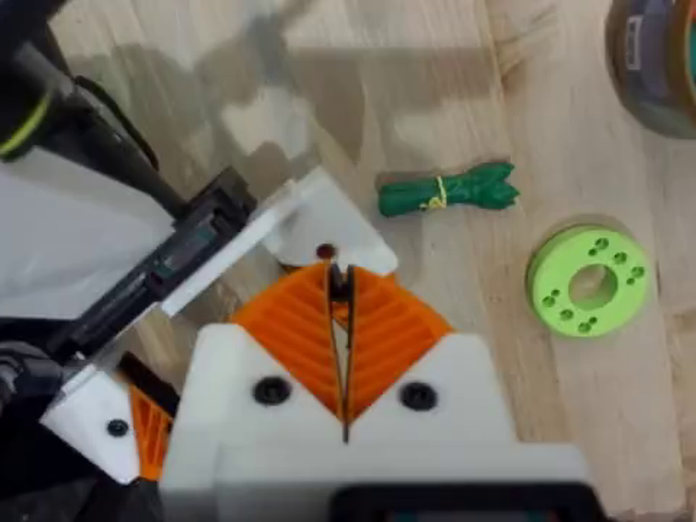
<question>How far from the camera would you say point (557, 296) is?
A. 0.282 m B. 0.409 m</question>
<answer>B.</answer>
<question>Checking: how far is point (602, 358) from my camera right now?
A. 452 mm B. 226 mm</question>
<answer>A.</answer>
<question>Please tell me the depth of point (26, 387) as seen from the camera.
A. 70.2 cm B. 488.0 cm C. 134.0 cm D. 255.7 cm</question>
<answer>C.</answer>
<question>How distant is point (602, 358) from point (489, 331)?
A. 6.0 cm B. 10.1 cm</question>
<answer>B.</answer>
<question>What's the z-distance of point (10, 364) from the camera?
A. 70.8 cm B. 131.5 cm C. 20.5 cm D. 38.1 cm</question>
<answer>B.</answer>
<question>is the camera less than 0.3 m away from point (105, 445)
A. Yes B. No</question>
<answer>A.</answer>
